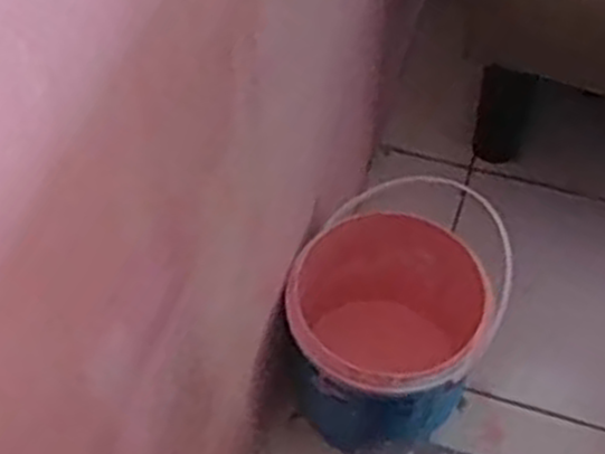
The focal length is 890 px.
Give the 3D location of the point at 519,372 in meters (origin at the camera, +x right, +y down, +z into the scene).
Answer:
(0.239, 0.161, 0.996)

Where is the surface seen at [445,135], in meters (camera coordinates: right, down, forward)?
(0.186, -0.119, 1.172)

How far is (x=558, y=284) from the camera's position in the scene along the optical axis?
1.11m

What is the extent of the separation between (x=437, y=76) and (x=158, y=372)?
74.3cm

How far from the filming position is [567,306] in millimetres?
1084

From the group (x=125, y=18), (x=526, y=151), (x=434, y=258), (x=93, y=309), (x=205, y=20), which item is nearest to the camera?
(x=125, y=18)

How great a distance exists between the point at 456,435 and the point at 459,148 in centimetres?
39.4

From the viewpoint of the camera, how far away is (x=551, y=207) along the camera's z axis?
1.16 meters

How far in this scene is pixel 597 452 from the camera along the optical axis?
0.94 m

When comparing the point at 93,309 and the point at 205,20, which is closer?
the point at 93,309

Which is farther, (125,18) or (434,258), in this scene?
(434,258)

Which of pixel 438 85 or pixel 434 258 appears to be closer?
pixel 434 258

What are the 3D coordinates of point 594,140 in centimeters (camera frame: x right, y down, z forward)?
(33.8, -10.0, 105.1)

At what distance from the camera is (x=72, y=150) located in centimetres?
35.4

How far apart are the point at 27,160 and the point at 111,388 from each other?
183mm

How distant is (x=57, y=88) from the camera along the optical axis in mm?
330

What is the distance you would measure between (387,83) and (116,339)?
0.76 m

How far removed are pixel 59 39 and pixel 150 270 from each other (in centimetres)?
17.3

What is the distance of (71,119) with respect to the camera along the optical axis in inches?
13.62

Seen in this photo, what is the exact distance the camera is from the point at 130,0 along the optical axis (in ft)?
1.22

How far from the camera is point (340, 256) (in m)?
0.95

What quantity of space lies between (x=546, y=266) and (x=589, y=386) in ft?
0.57

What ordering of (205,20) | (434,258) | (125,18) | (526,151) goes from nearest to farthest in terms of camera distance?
1. (125,18)
2. (205,20)
3. (434,258)
4. (526,151)
